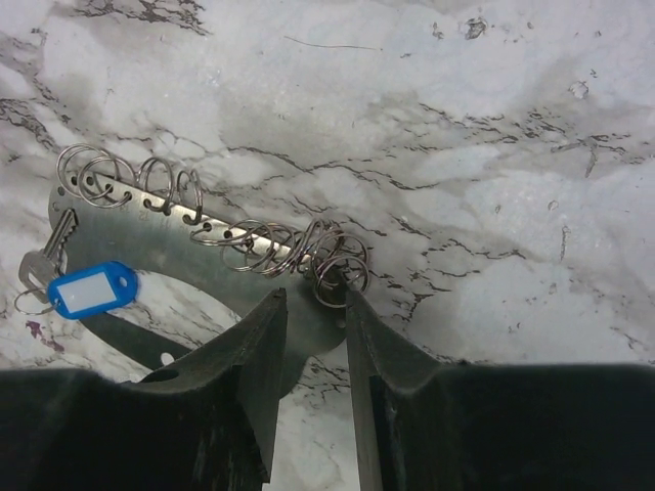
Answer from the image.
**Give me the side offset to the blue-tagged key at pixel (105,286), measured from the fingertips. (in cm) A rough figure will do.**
left 10

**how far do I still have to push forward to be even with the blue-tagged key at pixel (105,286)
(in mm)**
26

